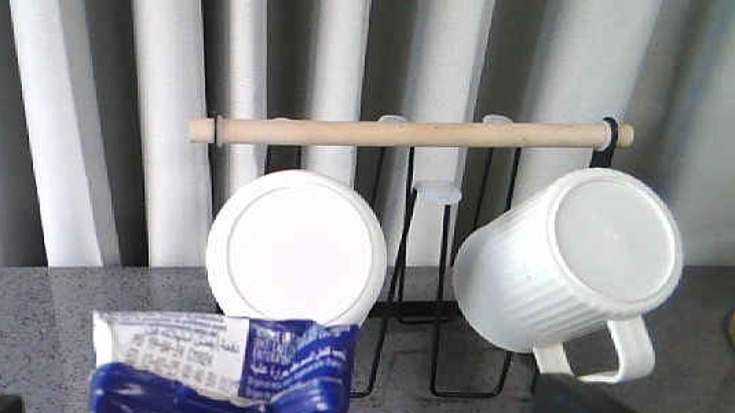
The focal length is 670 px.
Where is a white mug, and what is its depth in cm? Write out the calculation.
Position in the image: (584, 258)
Endpoints: (469, 238), (667, 297)
Size in the image = sqrt((667 - 469)**2 + (297 - 238)**2) = 207 px
True size ~ 10.7 cm
Depth = focal length * true size / size in the image = 670 * 10.7 / 207 = 34.6 cm
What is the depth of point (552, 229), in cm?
32.0
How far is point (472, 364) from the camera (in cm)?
46.4
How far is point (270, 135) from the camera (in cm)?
36.8
